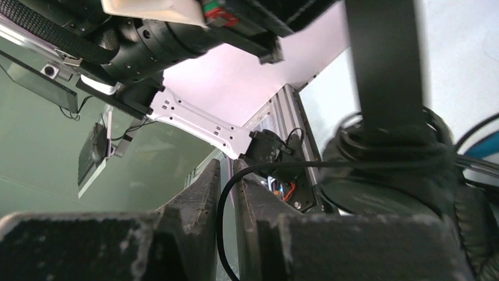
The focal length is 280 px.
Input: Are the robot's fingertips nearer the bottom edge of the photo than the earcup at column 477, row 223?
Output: no
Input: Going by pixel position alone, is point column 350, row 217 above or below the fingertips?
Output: below
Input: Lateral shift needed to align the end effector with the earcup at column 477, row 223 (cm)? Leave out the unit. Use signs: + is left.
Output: -22.2
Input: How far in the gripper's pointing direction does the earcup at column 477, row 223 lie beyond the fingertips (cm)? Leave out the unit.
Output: 1.0
